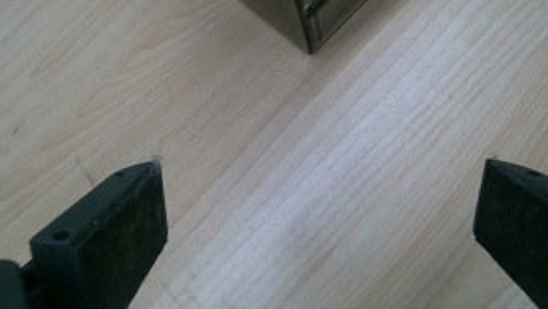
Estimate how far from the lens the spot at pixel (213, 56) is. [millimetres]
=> 220 millimetres
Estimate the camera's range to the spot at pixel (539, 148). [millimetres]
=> 167 millimetres
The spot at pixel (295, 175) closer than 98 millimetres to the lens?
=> Nope
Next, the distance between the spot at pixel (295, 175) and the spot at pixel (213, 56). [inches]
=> 3.7 inches
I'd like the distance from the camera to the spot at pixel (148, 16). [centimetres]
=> 24.0 centimetres
